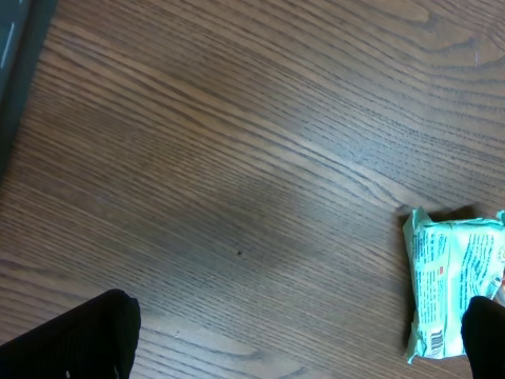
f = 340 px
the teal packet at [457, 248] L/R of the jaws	Right
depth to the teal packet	24 cm
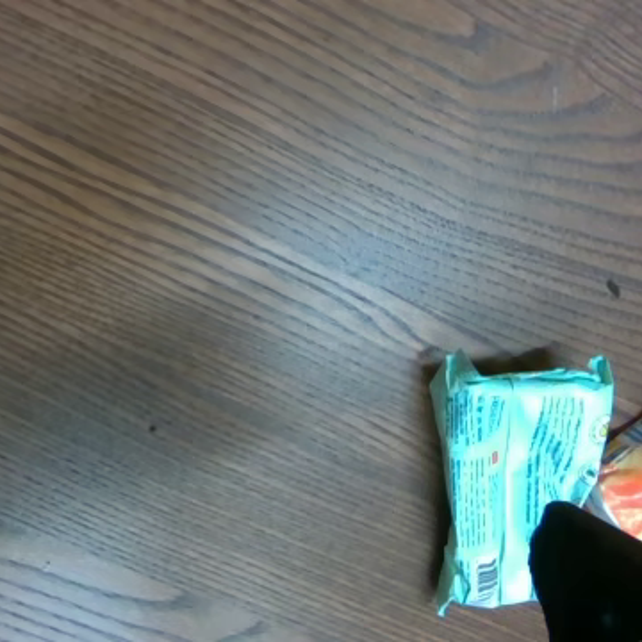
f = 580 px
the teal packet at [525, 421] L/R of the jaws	Right
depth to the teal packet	24 cm
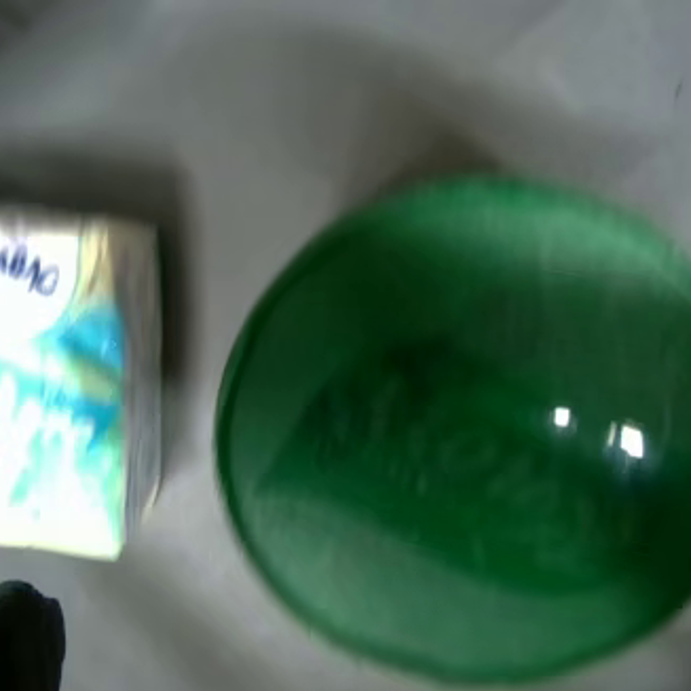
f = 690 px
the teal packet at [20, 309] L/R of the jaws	Left
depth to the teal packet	14 cm
